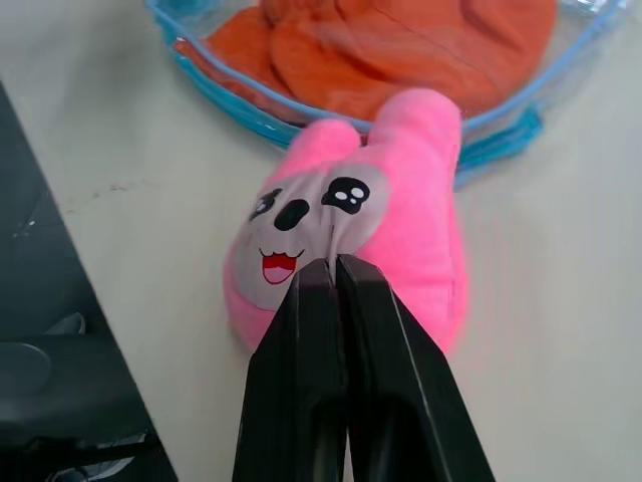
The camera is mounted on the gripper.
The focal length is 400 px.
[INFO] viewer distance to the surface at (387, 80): 20.0 cm.
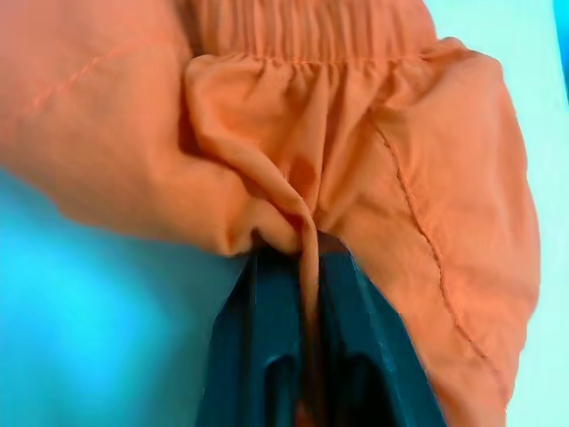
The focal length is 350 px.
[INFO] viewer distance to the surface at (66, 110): 6.3 cm.
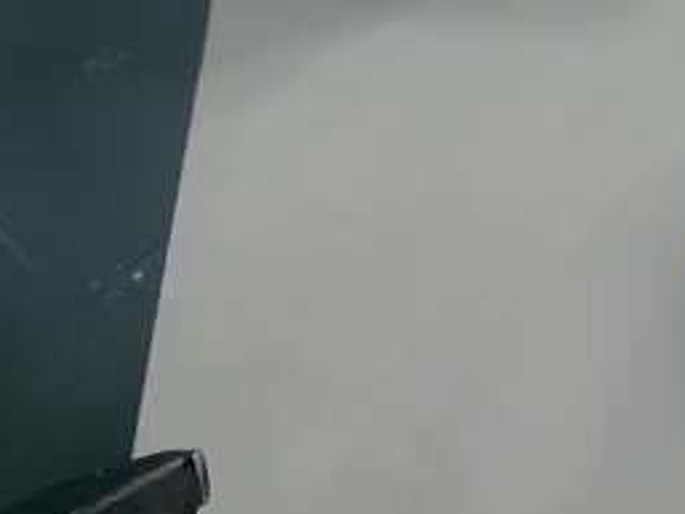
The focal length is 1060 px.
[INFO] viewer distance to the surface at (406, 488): 24.1 cm.
